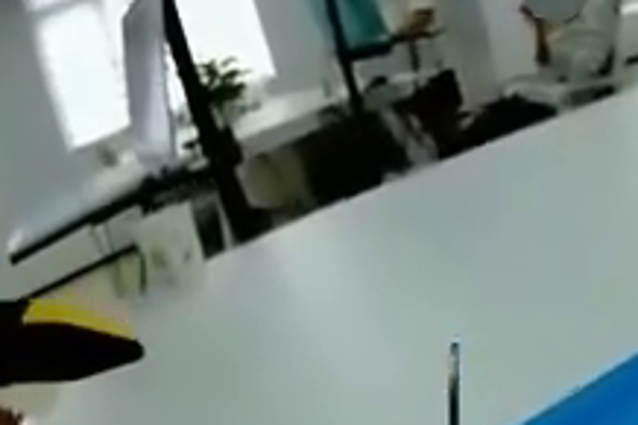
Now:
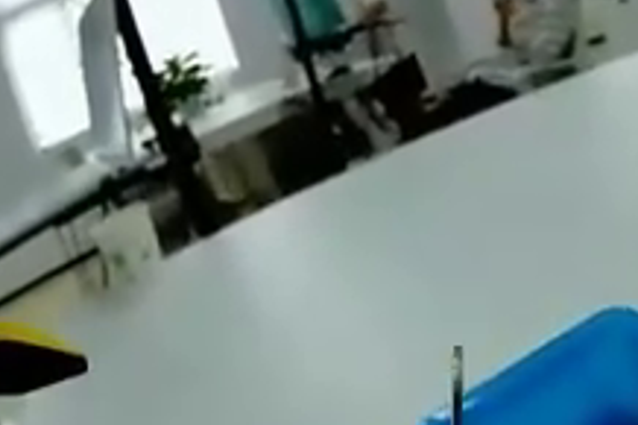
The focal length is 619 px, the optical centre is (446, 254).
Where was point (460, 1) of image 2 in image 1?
[498, 17]
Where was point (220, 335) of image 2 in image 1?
[265, 342]
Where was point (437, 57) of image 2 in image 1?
[474, 72]
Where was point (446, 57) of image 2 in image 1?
[483, 72]
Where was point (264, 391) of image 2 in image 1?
[313, 401]
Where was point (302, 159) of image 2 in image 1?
[336, 172]
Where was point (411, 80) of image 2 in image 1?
[448, 95]
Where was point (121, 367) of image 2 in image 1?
[159, 370]
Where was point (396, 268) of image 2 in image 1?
[447, 280]
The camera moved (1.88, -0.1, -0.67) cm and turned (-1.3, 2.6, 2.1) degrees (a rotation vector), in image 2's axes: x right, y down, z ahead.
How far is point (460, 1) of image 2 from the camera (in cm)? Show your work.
In image 1: (498, 17)
Lens distortion: too large to triangulate
Estimated depth ≈ 411.1 cm
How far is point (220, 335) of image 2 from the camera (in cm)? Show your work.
In image 1: (265, 342)
Lens distortion: too large to triangulate
Estimated depth ≈ 44.6 cm
